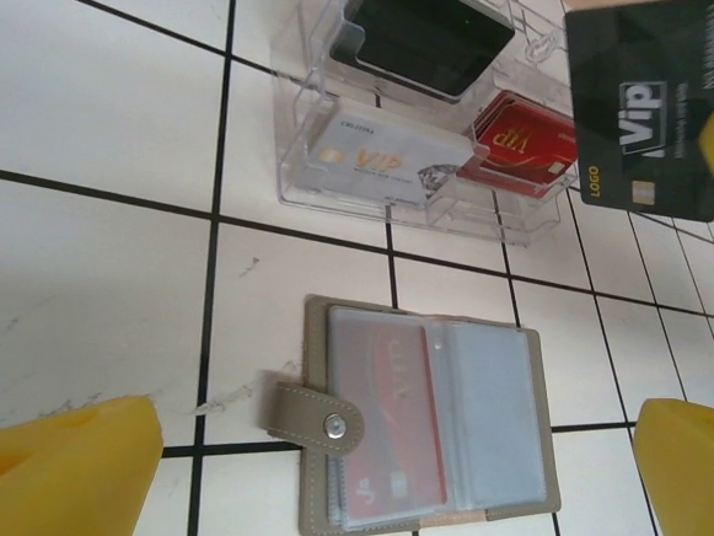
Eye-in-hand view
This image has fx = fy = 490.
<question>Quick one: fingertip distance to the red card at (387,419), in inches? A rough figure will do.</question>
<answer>6 inches</answer>
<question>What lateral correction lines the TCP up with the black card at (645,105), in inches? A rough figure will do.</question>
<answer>4 inches right</answer>
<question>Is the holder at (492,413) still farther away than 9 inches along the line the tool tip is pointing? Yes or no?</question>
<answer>no</answer>
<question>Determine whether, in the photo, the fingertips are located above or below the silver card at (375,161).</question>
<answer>below</answer>
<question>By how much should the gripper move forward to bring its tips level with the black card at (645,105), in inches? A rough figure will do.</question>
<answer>4 inches</answer>
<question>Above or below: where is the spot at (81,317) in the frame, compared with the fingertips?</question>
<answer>above</answer>
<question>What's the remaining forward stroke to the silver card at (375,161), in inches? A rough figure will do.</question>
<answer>7 inches</answer>
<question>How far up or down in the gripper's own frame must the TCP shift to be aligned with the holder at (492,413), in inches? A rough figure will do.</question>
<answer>5 inches down</answer>
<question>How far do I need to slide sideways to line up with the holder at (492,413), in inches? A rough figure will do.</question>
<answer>2 inches right</answer>
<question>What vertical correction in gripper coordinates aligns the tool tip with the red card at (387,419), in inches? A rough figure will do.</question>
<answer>4 inches down</answer>
